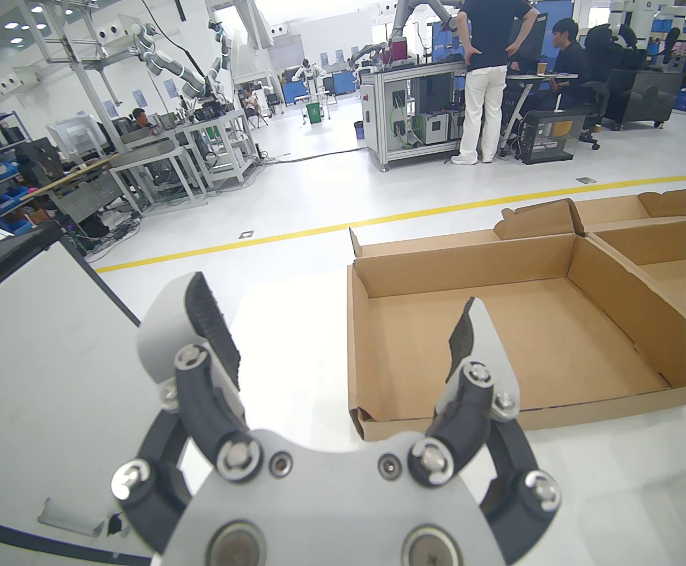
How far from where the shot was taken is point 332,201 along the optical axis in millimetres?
2528

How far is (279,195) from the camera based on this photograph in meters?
2.874

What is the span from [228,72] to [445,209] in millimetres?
4221

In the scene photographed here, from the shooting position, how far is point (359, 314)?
1.025 feet

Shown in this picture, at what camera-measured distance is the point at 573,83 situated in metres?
2.281

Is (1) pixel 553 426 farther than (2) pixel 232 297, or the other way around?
(2) pixel 232 297

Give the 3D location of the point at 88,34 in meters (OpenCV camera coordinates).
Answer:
(-2.999, -3.069, 2.649)

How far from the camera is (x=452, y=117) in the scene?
2.633 meters

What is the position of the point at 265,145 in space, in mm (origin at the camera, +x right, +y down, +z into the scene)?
(-1243, -2543, 4553)

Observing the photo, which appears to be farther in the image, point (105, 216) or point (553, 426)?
point (105, 216)

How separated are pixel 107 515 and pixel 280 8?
287.60 inches

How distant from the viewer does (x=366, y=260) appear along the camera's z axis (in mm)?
375

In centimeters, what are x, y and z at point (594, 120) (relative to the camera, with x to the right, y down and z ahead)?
(282.0, -179.3, 248.1)

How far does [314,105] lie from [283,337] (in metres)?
6.235

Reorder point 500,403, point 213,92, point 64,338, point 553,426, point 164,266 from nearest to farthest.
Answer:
point 500,403, point 553,426, point 64,338, point 164,266, point 213,92

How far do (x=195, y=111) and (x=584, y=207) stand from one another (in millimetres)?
3886

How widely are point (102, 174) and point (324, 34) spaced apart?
4741mm

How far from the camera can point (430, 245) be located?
1.873ft

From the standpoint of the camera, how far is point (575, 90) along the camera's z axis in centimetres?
229.8

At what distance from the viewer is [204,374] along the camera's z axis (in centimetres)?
7.7

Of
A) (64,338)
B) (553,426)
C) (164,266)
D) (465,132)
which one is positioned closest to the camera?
(553,426)

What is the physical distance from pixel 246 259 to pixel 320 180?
4.974 ft

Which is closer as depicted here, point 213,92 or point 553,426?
point 553,426
